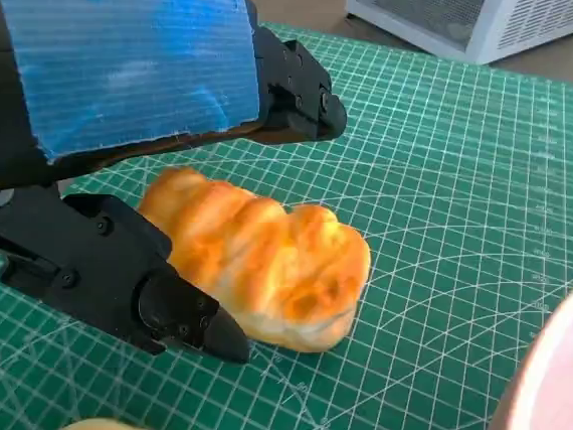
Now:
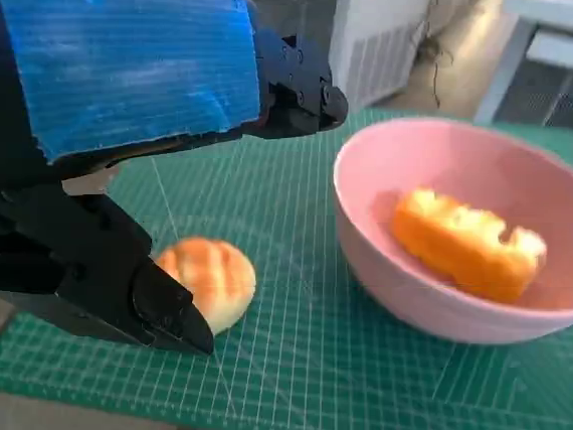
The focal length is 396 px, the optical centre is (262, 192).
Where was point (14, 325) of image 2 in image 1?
out of view
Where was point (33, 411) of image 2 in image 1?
out of view
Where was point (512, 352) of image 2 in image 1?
out of view
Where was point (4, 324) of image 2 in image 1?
out of view
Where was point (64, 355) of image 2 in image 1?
out of view
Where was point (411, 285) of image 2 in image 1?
out of view
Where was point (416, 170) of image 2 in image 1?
out of view
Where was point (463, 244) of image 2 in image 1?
out of view
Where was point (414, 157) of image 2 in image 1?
out of view
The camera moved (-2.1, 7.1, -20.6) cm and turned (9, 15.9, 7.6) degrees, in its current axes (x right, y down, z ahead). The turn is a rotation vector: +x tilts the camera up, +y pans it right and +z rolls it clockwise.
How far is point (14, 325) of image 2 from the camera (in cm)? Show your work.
Same point in image 1: out of view, so can't triangulate
Depth by eye ≈ 27.3 cm
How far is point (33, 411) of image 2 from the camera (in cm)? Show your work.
Same point in image 1: out of view, so can't triangulate
Depth by eye ≈ 23.5 cm
